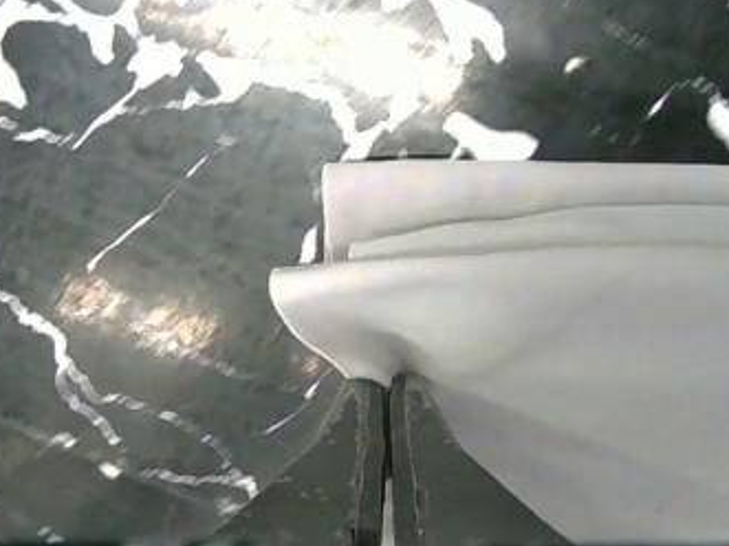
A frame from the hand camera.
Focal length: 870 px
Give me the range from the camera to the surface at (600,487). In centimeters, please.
14.8 cm
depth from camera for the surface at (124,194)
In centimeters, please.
15.4 cm
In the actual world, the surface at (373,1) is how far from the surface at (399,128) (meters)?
0.020 m
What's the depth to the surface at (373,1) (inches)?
5.3 in
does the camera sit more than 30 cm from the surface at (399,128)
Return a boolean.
false
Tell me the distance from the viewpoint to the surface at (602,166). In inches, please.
5.2 in
